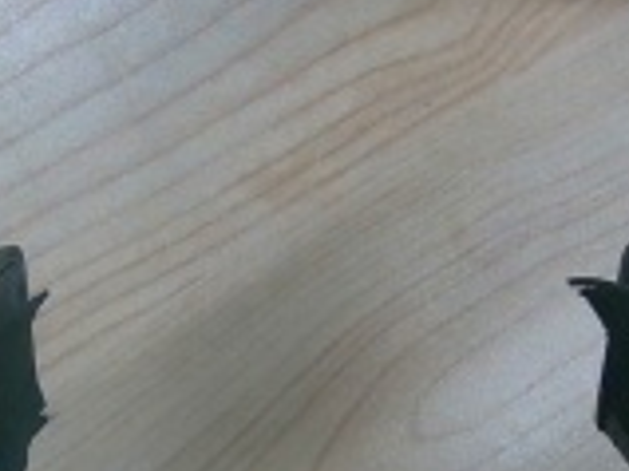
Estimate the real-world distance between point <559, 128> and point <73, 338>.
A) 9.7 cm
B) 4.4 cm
A)
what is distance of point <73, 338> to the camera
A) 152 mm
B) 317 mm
A)
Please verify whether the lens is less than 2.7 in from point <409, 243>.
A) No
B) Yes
A)
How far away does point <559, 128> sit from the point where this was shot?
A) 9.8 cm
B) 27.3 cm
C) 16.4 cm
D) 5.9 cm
C)
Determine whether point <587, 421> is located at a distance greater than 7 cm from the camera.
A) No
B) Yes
B)
